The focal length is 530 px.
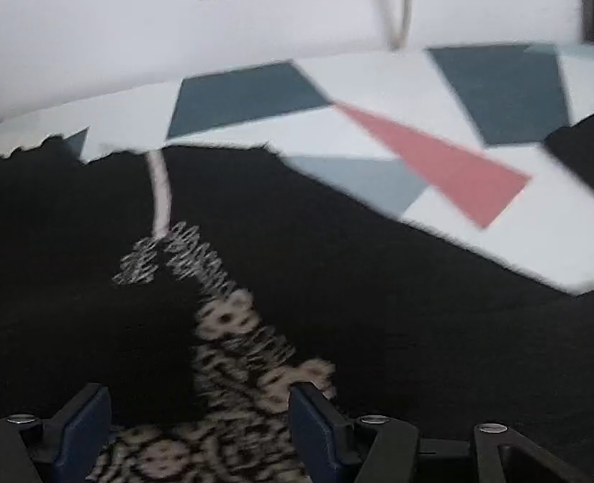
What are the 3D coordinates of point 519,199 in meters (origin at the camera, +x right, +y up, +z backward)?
(0.114, 0.022, -0.258)

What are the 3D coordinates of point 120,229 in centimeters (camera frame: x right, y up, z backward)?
(-8.0, 0.6, -23.8)

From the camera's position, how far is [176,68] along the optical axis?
0.37 m

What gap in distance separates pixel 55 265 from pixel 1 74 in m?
0.21

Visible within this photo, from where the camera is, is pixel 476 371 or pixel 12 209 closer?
pixel 476 371

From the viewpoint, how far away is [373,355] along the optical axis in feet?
0.61

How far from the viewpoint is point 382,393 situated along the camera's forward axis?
0.18 metres

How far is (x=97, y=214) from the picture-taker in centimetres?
24.6

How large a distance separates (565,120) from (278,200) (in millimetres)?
194

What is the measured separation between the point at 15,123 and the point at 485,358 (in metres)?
0.36

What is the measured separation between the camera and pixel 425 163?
281 millimetres

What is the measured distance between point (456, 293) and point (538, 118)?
165 mm

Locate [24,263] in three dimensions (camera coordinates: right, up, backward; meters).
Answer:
(-0.127, -0.009, -0.229)

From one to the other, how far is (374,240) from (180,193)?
0.09 metres

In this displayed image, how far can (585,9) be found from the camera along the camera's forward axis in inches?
13.70

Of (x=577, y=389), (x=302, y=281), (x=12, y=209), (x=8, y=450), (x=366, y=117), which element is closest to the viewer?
(x=8, y=450)

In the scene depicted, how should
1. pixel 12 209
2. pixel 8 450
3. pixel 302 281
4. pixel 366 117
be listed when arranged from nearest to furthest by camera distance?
pixel 8 450
pixel 302 281
pixel 12 209
pixel 366 117

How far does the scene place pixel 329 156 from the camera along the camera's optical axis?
29.2cm

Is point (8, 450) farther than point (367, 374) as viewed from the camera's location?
No

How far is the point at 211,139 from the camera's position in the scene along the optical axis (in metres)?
0.31

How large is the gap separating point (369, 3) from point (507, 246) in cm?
20.0

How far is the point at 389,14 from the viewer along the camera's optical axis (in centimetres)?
35.1
